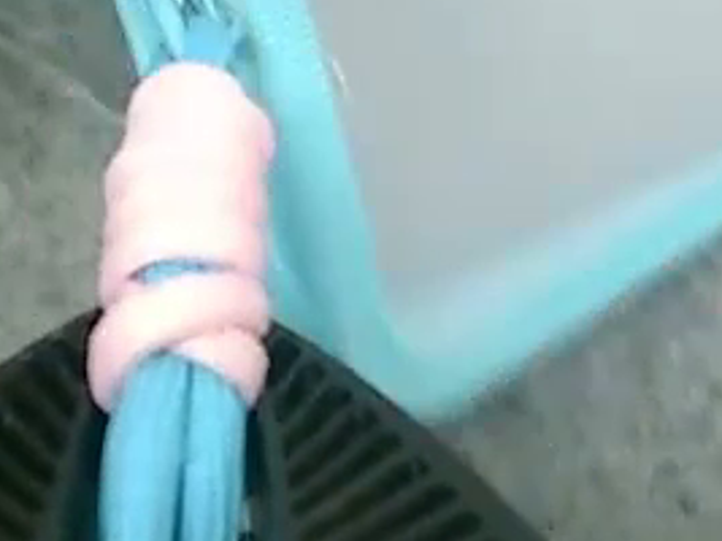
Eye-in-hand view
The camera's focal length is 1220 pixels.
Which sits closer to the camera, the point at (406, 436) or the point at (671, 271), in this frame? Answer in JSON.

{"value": "point at (406, 436)"}

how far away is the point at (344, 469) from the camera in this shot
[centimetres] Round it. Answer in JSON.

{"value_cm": 11}

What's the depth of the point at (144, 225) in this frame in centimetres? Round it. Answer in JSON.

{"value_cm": 12}

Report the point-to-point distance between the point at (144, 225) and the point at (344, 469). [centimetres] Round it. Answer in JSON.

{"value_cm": 3}

